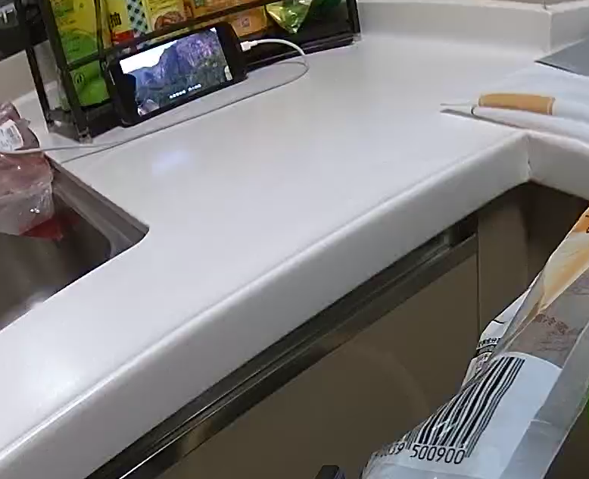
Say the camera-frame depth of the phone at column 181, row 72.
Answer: It's roughly 62.3 centimetres from the lens.
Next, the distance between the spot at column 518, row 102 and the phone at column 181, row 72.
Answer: About 38.8 centimetres apart.
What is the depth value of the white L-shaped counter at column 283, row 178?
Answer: The camera is 37.9 centimetres from the white L-shaped counter at column 283, row 178.
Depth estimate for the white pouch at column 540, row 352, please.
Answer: Around 11.4 centimetres.
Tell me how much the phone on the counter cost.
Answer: Can't tell from the photo.
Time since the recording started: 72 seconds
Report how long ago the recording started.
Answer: 72 seconds ago.
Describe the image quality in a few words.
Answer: Slightly soft and grainy.
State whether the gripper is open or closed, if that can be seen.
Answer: I can't tell, because the gripper's jaws aren't clearly visible.
